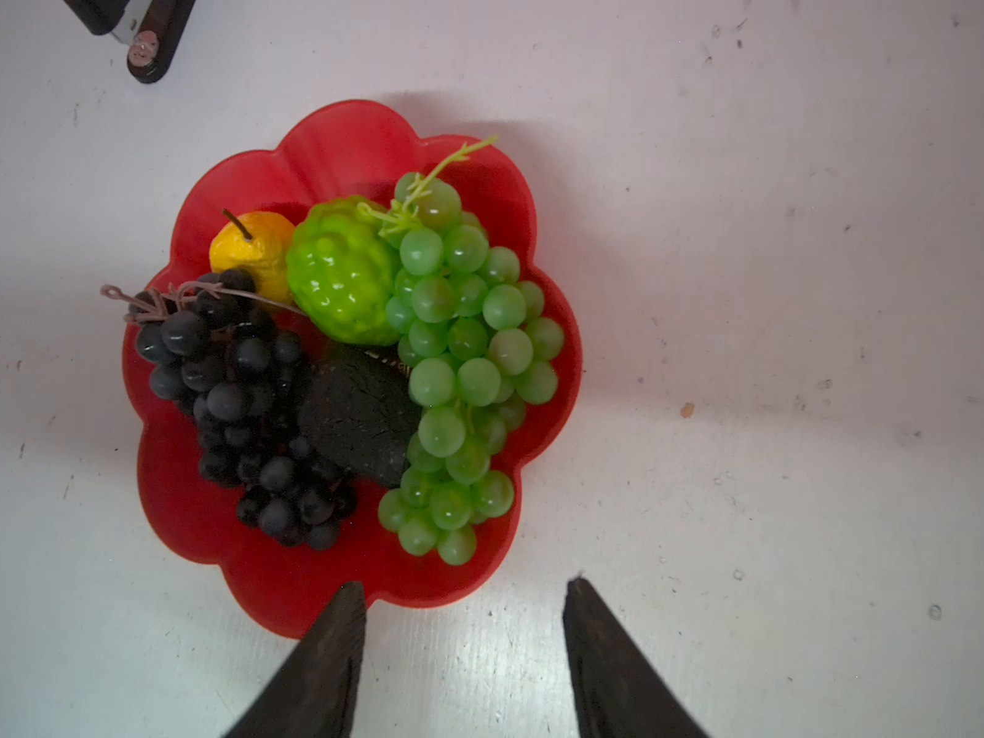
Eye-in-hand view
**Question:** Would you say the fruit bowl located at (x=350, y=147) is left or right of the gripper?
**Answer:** left

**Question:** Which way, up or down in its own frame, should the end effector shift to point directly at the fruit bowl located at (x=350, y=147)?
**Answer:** up

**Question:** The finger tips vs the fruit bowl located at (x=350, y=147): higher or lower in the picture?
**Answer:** lower

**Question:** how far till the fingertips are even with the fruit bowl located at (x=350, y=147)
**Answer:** 8.0 inches

